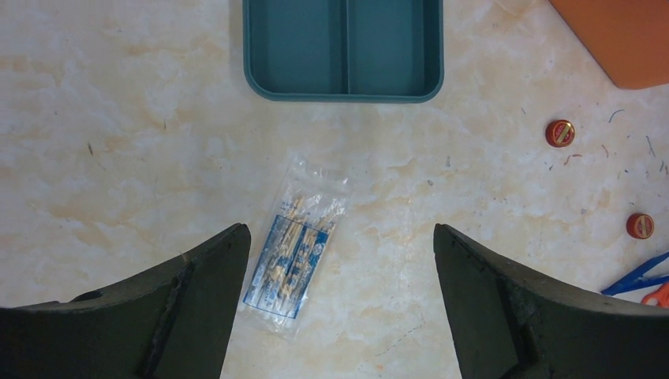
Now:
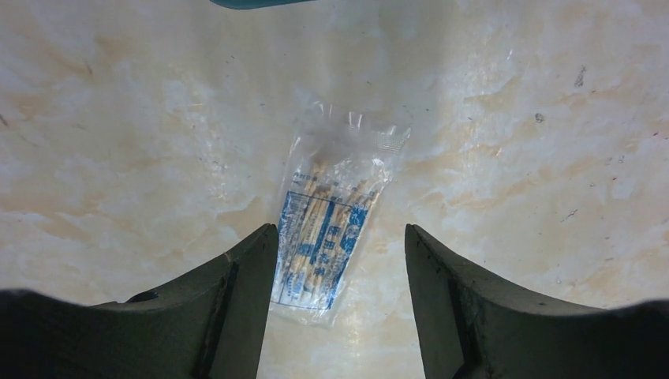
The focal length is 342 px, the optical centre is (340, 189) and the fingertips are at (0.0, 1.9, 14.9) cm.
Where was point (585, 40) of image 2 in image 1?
[447, 142]
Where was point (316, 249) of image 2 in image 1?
[291, 261]
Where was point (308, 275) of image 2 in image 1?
[282, 284]
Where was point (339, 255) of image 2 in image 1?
[306, 269]
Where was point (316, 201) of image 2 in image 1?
[295, 224]
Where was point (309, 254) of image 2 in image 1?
[285, 266]
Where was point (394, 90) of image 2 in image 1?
[347, 158]
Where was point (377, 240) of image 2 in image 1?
[333, 262]
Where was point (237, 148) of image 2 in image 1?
[246, 184]
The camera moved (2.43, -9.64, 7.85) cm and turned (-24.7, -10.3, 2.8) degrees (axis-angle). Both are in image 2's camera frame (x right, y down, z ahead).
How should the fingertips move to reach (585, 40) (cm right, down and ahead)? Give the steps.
In image 1: (447, 142)
Lens distortion: small
With the camera's turn undone = (447, 142) rotated by (24.7, 10.3, -2.8) degrees = (541, -51)
Parallax in y = -51 - 40 = -91 px
Pixels from centre = -51 - 189 = -240 px
Depth = (focal length · move down - pixels from centre · move ahead) / parallax = (342 · (-9.64) - (-240) · 7.85) / (-91) = (-3296.88 - (-1884)) / (-91) = -1412.88 / (-91) = 15.5 cm
Right of the camera ≈ 11.3 cm
Down from the camera ≈ -6.9 cm
From the fingertips = (right, down, depth) - fingertips = (11.3, -6.9, 15.5) - (0.0, 1.9, 14.9) = (11.3, -8.8, 0.6) cm
Is that point where the fingertips would close? no
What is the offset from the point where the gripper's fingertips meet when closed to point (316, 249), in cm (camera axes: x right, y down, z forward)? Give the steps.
In image 1: (291, 261)
Lens distortion: small
With the camera's turn undone = (291, 261) rotated by (24.7, 10.3, -2.8) degrees = (354, 112)
Parallax in y = 112 - 249 = -137 px
Pixels from centre = 112 - 189 = -77 px
Depth = (focal length · move down - pixels from centre · move ahead) / parallax = (342 · (-9.64) - (-77) · 7.85) / (-137) = (-3296.88 - (-604.45)) / (-137) = -2692.43 / (-137) = 19.7 cm
Right of the camera = (x - centre x) · depth / focal length = (316 - 340) · 19.7 / 342 = -1.4 cm
Down from the camera = (y - centre y) · depth / focal length = (249 - 189) · 19.7 / 342 = 3.5 cm
From the fingertips = (right, down, depth) - fingertips = (-1.4, 3.5, 19.7) - (0.0, 1.9, 14.9) = (-1.4, 1.6, 4.8) cm
Is that point where the fingertips would close? no
